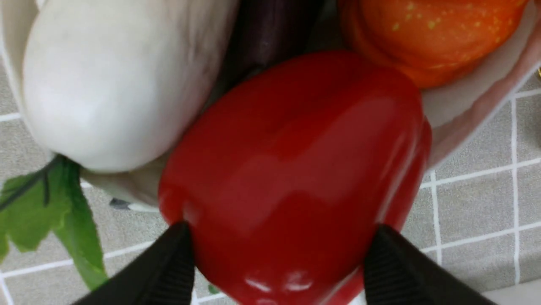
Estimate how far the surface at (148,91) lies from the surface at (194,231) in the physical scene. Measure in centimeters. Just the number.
4.1

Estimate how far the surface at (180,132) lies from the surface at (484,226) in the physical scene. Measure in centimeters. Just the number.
18.5

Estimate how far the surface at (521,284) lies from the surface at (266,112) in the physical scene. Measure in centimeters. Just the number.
21.2

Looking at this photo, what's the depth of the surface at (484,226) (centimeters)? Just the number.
21.9

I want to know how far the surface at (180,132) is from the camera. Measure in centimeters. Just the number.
12.3

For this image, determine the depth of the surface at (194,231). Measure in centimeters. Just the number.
10.6

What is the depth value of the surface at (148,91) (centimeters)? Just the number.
10.6

